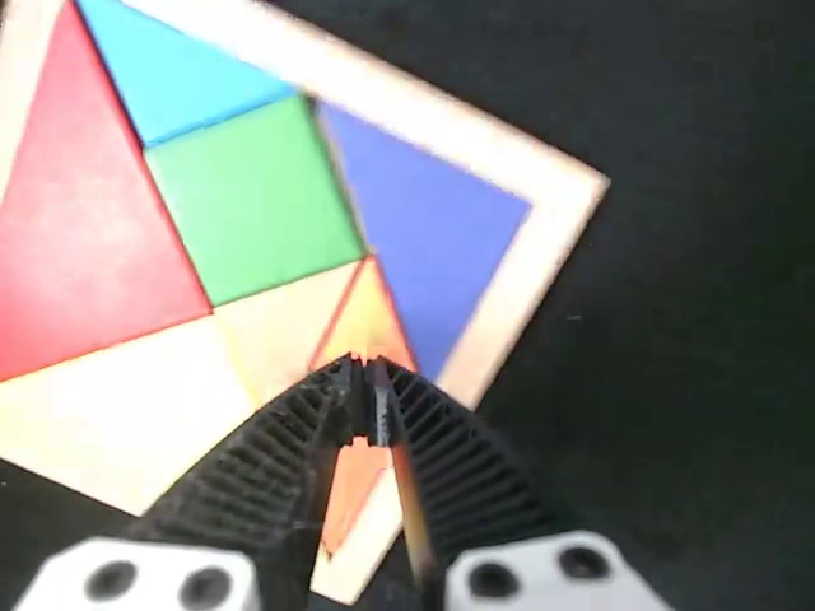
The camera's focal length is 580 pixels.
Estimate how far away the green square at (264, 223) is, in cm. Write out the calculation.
True size ≈ 3.9 cm
Edges: (223, 123), (288, 282)
Size in the image = √((288 − 223)² + (282 − 123)²) = 172 px
Depth = focal length × true size ÷ size in the image = 580 × 3.9 ÷ 172 = 13.2 cm
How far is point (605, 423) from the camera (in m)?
0.147
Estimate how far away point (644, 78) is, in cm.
12.5
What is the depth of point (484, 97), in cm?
12.7
